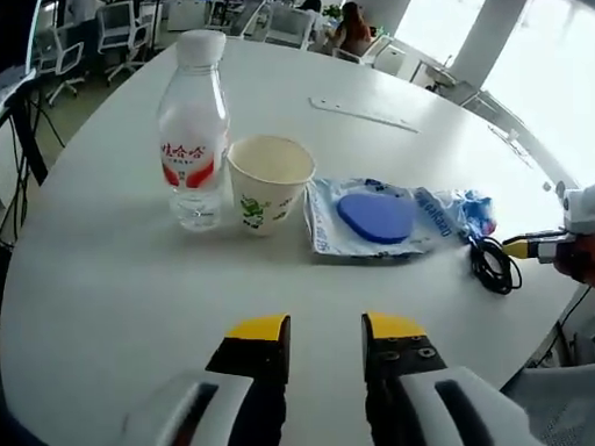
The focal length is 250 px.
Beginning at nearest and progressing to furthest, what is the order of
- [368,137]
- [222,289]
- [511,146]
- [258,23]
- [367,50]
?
1. [222,289]
2. [368,137]
3. [511,146]
4. [367,50]
5. [258,23]

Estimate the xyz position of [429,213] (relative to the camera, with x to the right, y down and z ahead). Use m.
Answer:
(0.183, -0.012, 0.307)

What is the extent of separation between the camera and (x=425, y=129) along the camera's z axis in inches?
22.60

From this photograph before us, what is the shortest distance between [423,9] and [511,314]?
15.221ft

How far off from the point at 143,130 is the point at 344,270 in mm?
343

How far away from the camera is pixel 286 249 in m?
0.240

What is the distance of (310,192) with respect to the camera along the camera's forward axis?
0.882ft

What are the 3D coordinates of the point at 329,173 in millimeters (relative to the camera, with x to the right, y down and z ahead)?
(44, -68, 331)

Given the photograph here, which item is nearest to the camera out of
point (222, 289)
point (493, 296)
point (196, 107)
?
point (196, 107)

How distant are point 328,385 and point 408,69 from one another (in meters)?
4.052

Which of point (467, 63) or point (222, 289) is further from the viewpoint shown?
point (467, 63)

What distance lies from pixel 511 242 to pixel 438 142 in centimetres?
37.4

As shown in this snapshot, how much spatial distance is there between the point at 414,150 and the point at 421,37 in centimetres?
400.3

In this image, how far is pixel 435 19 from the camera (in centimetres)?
234.9

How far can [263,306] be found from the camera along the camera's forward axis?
19.9 cm

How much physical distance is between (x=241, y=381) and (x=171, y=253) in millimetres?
174

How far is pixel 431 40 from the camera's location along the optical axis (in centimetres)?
256.1

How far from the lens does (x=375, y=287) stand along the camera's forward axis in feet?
0.768

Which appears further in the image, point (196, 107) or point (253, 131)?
point (253, 131)

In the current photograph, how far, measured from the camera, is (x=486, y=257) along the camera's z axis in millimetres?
301

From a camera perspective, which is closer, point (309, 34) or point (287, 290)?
point (287, 290)

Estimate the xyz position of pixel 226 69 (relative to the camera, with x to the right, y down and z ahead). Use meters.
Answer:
(-0.192, -0.379, 0.510)

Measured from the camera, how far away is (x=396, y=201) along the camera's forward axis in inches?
12.25
